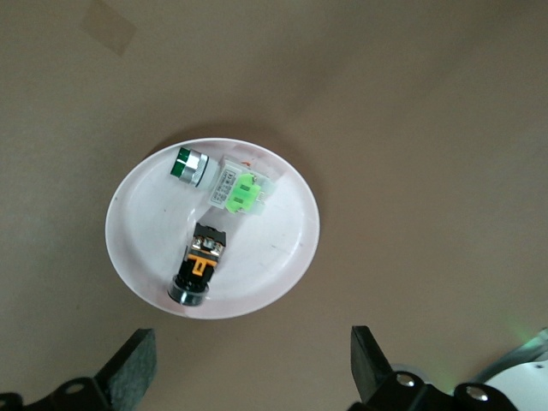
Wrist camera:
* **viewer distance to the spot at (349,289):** 37.8 cm
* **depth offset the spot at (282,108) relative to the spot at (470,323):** -17.7 cm
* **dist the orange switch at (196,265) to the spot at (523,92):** 33.8 cm
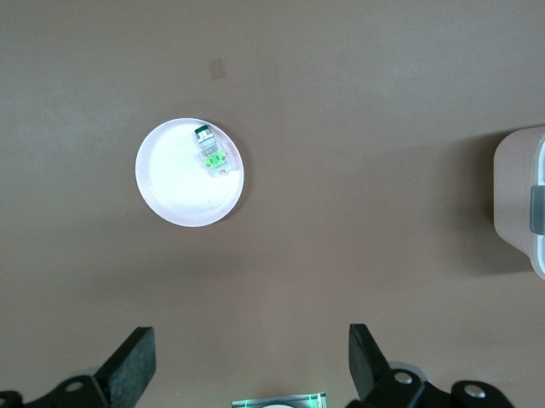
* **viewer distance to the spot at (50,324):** 64.8 cm
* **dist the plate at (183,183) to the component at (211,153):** 8.4 cm
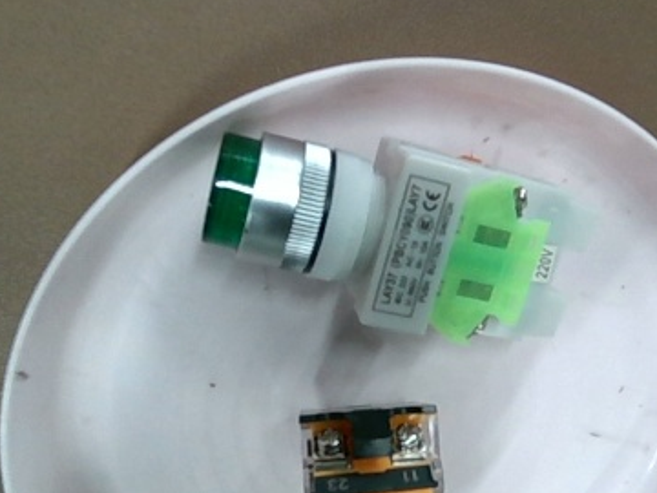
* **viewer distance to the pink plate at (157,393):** 17.3 cm
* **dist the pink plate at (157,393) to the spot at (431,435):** 6.6 cm
